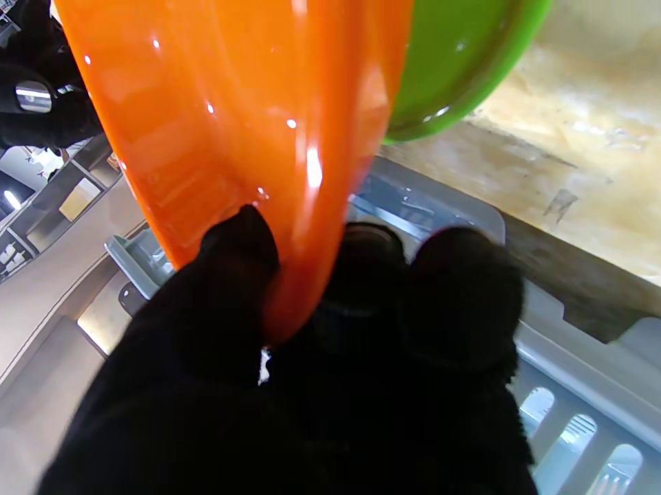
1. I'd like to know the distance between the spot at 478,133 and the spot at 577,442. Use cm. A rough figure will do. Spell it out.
Sixteen centimetres.
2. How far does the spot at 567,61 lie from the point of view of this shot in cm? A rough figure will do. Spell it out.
Fourteen centimetres.
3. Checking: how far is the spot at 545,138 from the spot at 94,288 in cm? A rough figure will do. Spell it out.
Eighty-five centimetres.
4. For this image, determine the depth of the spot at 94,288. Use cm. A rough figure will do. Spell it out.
Seventy-six centimetres.
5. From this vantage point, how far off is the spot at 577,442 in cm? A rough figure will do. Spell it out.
Nineteen centimetres.
